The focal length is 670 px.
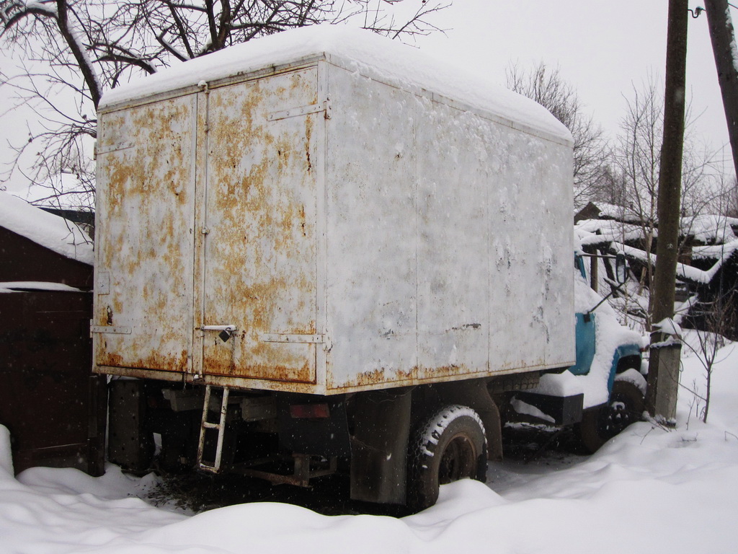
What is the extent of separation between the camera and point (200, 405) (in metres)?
4.80

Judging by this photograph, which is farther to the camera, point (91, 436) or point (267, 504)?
point (91, 436)

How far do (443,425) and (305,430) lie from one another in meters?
1.11

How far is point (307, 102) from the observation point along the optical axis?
4.11 metres

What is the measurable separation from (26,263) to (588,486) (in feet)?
16.0

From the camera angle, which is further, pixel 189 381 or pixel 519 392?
pixel 519 392

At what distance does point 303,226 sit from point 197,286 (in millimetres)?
1019

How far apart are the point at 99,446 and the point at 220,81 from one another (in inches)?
125

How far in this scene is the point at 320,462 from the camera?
491 centimetres

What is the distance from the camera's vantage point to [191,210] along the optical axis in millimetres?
4688

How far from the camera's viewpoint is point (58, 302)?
5520 millimetres

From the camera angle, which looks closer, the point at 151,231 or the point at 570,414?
the point at 151,231

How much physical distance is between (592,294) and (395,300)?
3.66m

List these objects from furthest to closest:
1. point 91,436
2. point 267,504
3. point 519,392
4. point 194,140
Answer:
point 519,392 > point 91,436 > point 194,140 > point 267,504

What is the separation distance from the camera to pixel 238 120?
446 cm

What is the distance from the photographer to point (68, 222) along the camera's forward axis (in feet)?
21.4

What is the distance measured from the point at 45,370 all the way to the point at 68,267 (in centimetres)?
88

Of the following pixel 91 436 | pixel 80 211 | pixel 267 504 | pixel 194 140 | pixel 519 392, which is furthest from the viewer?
pixel 80 211

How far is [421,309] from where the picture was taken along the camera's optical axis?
15.5 ft

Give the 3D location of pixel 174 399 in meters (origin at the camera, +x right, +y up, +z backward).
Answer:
(-1.34, -0.85, -4.62)

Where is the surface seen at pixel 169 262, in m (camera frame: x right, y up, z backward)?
(-1.44, 0.10, -4.81)

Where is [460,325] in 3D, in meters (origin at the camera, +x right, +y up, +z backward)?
(0.70, -0.37, -5.07)

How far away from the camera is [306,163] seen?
4.08 m
